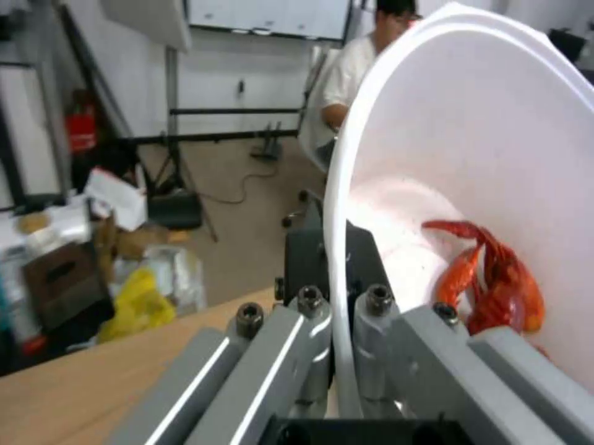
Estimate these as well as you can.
**Question:** What's the range from the camera to the spot at pixel column 521, row 177 in feet?
**Answer:** 0.7

**Question:** Which of these two is further from the camera: the spot at pixel column 64, row 153, the spot at pixel column 124, row 49?
**Answer:** spot at pixel column 124, row 49

**Question:** How long would a straight line from the spot at pixel column 199, row 271 to the spot at pixel column 124, row 49 be in feet?
**Answer:** 4.7

**Question:** Find the distance between the spot at pixel column 236, row 123 and the camera. (Unit: feet)
**Answer:** 9.6

**Question:** State how much farther from the camera the spot at pixel column 316, row 24 is than the spot at pixel column 199, row 271. (Unit: feet)
**Answer:** 3.6

**Question:** How far off is the spot at pixel column 64, row 153 from the spot at pixel column 236, row 123 in feet?
**Answer:** 5.0

**Question:** Along the viewing direction, how far away is the spot at pixel column 386, row 20 in feet?
**Answer:** 5.7

